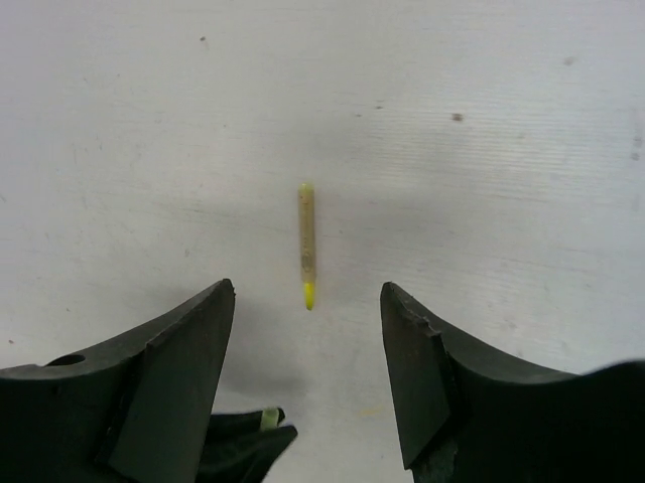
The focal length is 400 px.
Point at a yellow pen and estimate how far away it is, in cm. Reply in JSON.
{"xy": [305, 193], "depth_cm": 31.1}
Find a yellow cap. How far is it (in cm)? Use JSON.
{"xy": [309, 289], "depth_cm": 32.6}
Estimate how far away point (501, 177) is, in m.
0.274
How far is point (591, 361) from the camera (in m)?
0.283
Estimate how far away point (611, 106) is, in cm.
24.8
